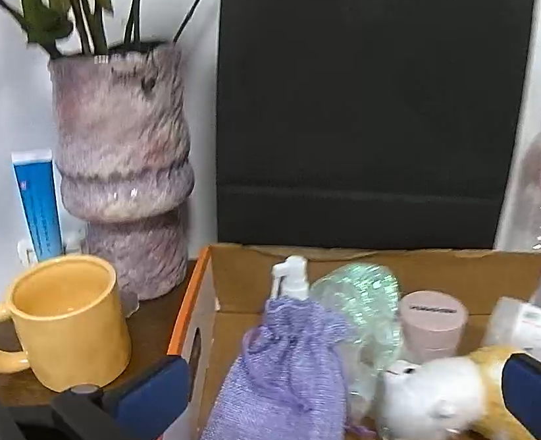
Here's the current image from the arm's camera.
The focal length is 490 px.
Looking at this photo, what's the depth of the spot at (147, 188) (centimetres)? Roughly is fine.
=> 42
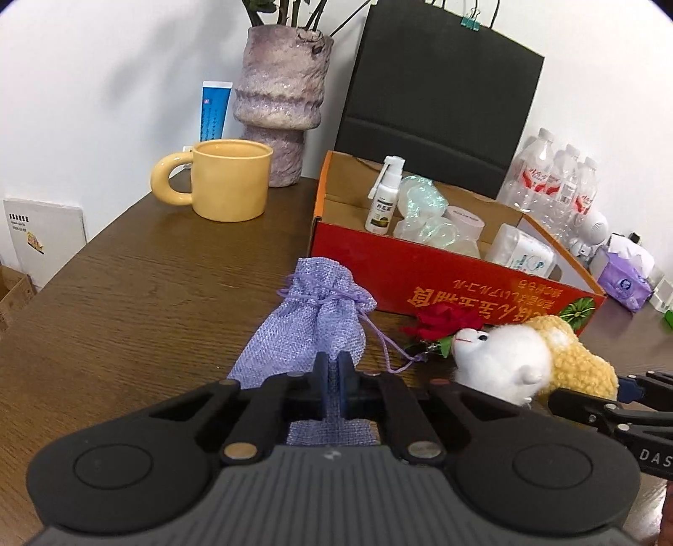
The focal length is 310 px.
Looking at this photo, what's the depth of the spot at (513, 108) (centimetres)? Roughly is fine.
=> 34
